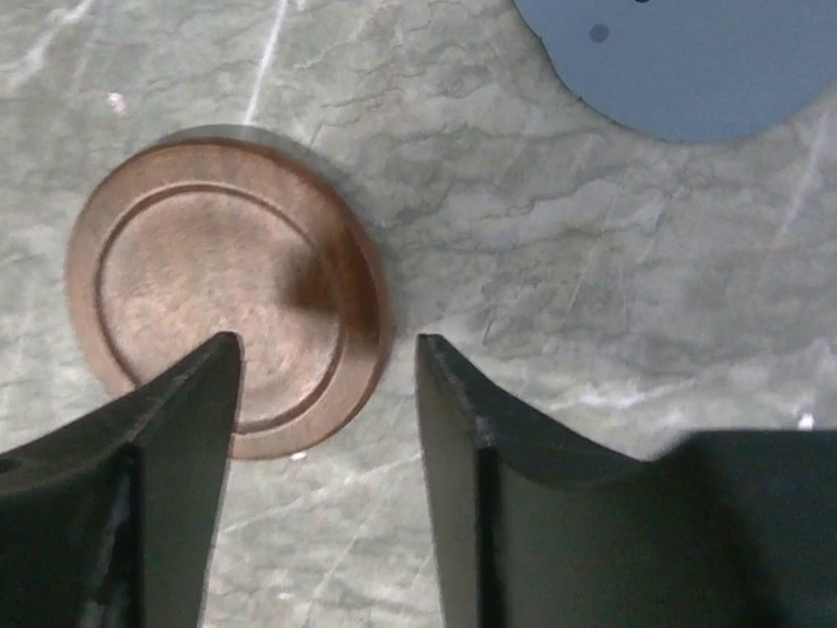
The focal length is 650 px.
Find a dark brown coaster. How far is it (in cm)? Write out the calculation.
Location: (220, 241)
Edge pixels: (82, 214), (382, 370)
Size in pixels = √((382 − 82)² + (370 − 214)²) = 338 px
Actual size ≈ 8.9 cm
Depth = focal length × actual size / size in pixels = 650 × 8.9 / 338 = 17.1 cm
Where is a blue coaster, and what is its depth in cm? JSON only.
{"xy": [701, 11], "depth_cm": 13.4}
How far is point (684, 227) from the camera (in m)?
0.15
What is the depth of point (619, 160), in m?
0.15
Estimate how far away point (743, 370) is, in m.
0.15
